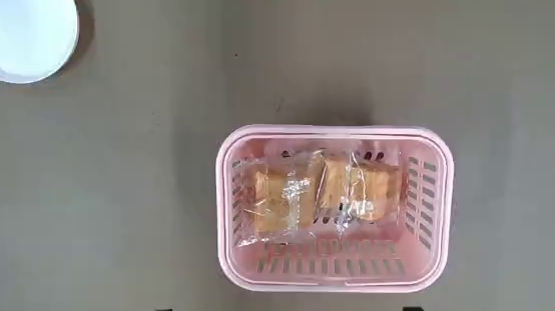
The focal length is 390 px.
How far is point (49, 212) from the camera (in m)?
0.612
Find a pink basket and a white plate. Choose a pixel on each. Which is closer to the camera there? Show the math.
Pink basket: pixel (400, 258), depth ≈ 48.3 cm
White plate: pixel (35, 18), depth ≈ 56.1 cm
Depths: 48.3 < 56.1
Closer to the camera: pink basket
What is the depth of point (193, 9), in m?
0.562
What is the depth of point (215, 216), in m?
0.608
